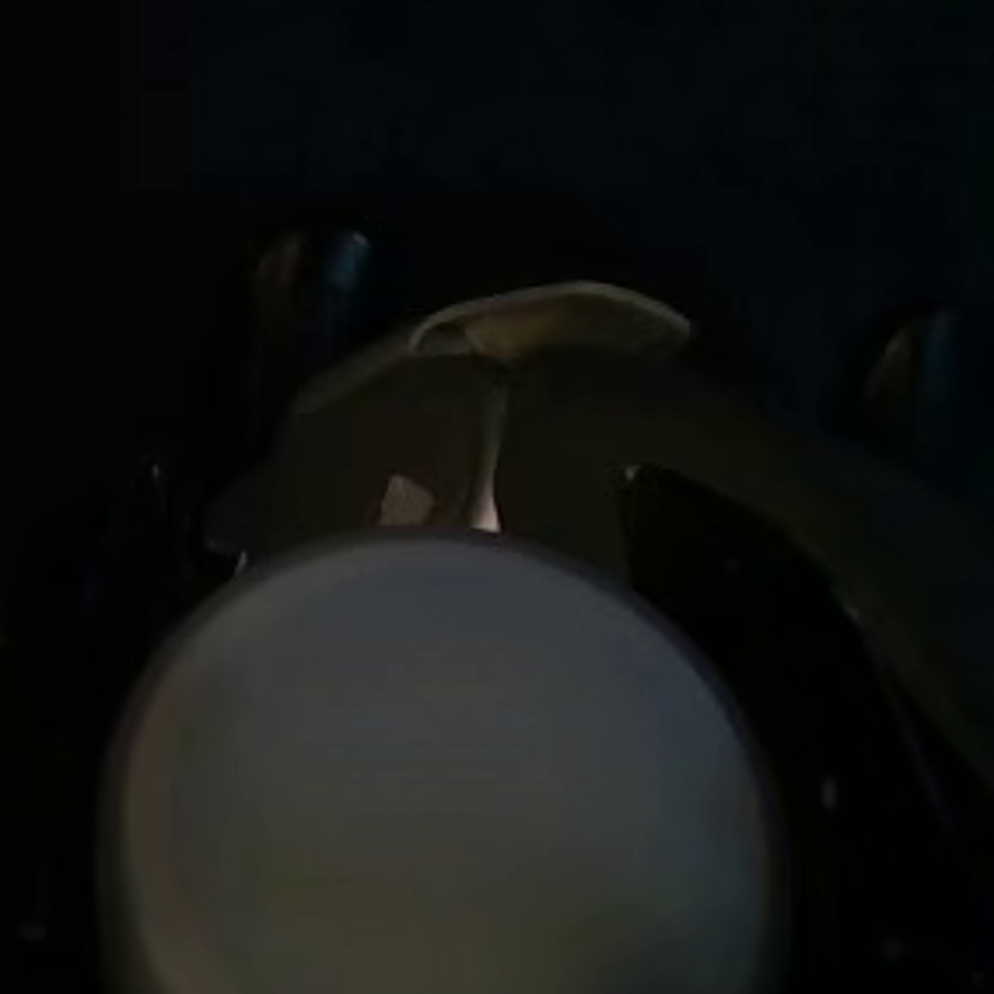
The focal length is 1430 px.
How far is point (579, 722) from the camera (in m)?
0.078
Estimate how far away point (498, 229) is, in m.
0.601
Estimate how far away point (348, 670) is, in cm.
8.0
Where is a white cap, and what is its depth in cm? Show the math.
Position in the image: (439, 845)
Edge pixels: (99, 861), (789, 861)
Size in pixels = 789 - 99 = 690 px
Physical size ≈ 3.6 cm
Distance from the camera = focal length × physical size / size in pixels = 1430 × 3.6 / 690 = 7.5 cm
